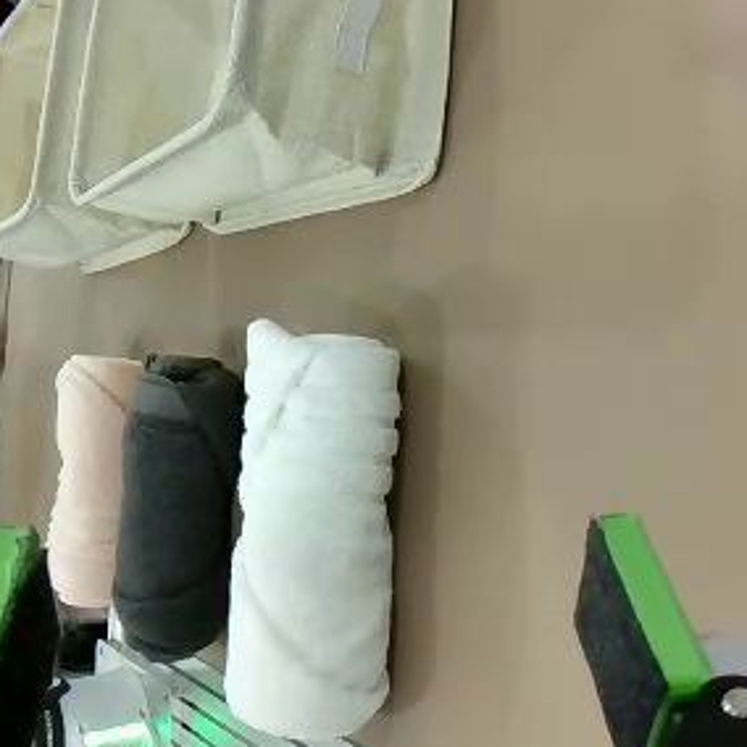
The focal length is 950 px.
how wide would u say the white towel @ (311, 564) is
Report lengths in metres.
0.076 m

